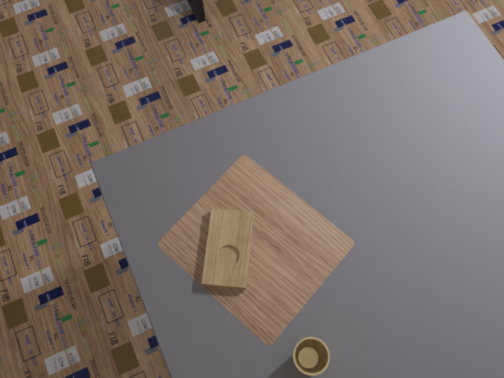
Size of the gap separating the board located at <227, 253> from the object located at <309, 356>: 0.137 m
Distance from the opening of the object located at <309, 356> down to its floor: 0.059 m
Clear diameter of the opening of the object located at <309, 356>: 0.054 m
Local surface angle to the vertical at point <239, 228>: 90°
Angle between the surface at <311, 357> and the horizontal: 0°
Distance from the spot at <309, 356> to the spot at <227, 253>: 0.235 m
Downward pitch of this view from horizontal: 69°
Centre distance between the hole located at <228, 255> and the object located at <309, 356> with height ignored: 0.230 m
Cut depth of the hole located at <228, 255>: 0.005 m
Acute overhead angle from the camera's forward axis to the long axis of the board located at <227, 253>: 7°
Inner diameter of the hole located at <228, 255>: 0.041 m
